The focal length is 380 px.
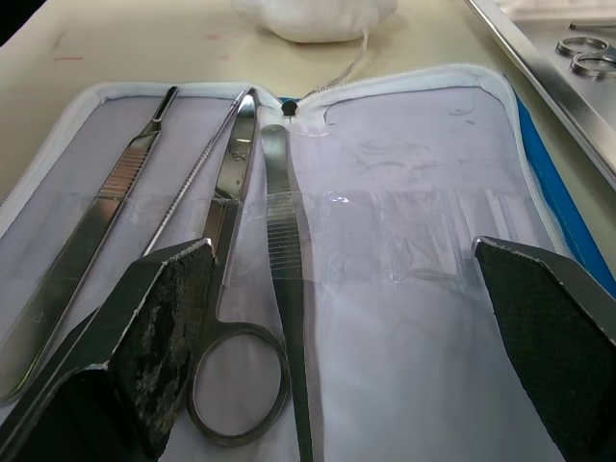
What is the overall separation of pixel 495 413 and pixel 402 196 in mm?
63

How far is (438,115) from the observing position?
0.14m

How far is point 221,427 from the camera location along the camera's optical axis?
0.271 feet

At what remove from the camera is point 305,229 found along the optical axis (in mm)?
112

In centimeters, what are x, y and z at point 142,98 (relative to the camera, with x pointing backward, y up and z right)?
(-16.1, 5.5, -7.1)

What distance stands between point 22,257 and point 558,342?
137mm

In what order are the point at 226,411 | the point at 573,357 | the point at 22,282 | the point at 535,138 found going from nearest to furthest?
the point at 573,357
the point at 226,411
the point at 22,282
the point at 535,138

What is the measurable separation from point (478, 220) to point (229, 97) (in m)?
0.11

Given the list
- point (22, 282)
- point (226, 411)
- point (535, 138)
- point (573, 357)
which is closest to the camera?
point (573, 357)

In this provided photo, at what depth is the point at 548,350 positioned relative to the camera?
68mm

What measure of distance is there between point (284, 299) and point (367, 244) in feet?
0.09

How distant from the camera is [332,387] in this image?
87mm

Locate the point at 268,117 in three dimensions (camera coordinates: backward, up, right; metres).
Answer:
(-0.148, 0.042, -0.016)

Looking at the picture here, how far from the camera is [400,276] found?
10.1cm

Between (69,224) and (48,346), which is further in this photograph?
(69,224)

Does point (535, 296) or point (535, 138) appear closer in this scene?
point (535, 296)

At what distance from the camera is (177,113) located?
0.15m

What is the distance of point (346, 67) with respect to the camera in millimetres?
188

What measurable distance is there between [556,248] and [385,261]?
4.7 cm

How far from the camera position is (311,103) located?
15.1cm

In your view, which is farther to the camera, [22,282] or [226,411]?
[22,282]

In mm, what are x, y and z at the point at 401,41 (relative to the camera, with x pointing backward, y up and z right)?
(-203, 100, 51)

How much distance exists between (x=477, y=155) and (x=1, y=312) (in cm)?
14.9
